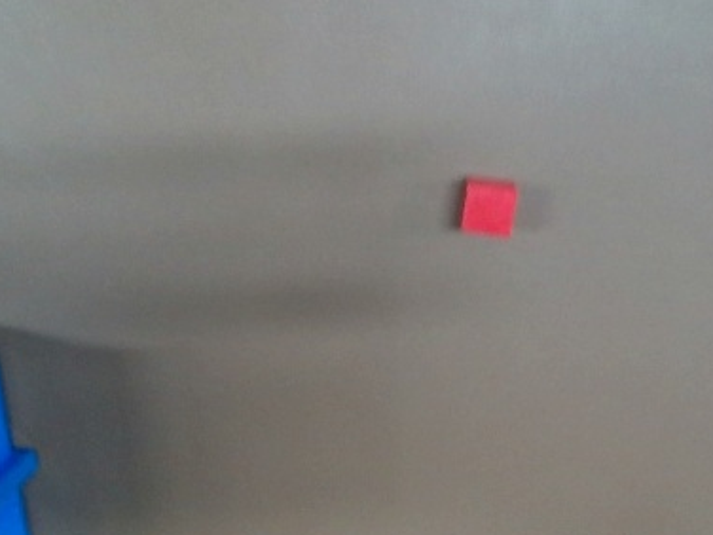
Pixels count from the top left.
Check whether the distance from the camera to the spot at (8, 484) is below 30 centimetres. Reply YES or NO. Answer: NO
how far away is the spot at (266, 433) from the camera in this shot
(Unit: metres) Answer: 0.607
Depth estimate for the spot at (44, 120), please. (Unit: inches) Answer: 21.9
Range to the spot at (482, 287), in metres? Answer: 0.552
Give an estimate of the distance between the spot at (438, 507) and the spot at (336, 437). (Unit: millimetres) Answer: 106
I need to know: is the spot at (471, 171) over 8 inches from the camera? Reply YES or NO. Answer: YES
